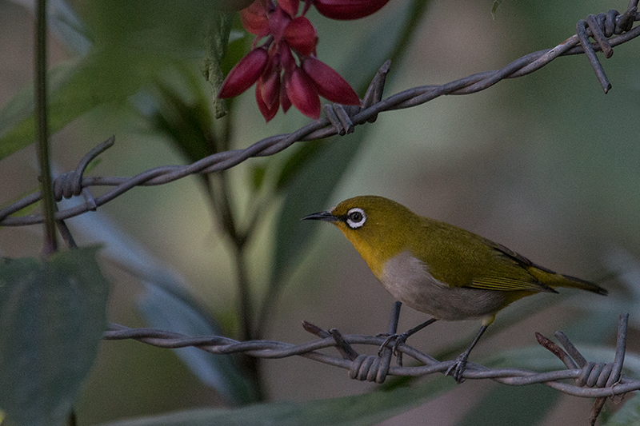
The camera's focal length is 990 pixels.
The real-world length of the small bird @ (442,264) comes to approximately 10.2 cm.
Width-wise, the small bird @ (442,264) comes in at 4.4 cm.
